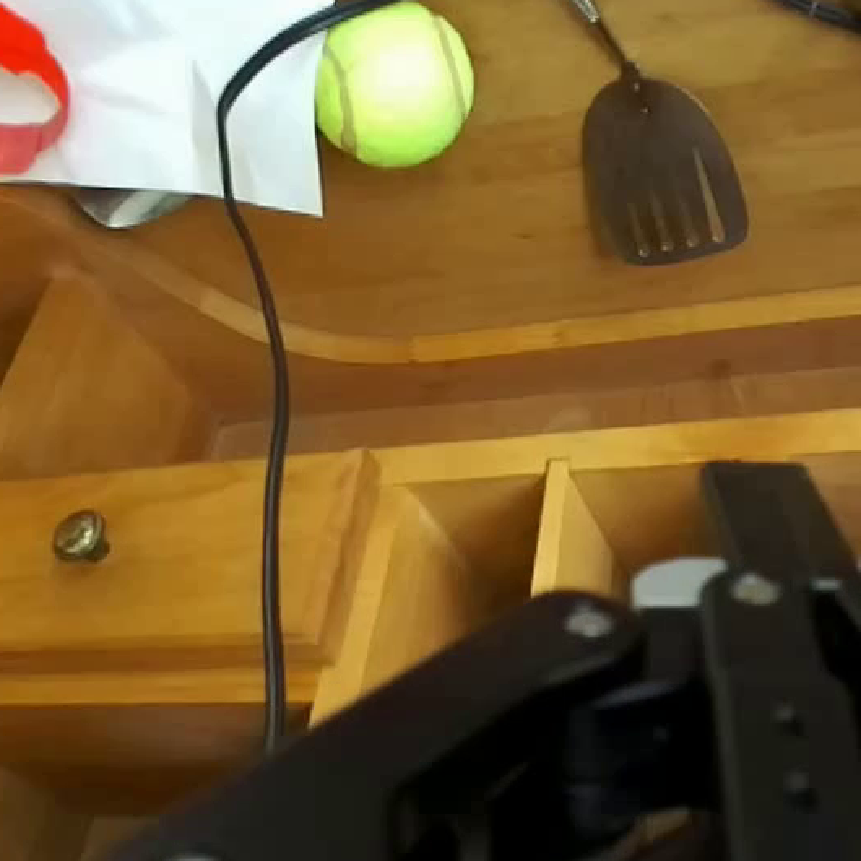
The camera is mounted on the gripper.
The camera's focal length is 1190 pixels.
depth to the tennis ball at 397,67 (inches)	17.3
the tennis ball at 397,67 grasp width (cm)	5.9
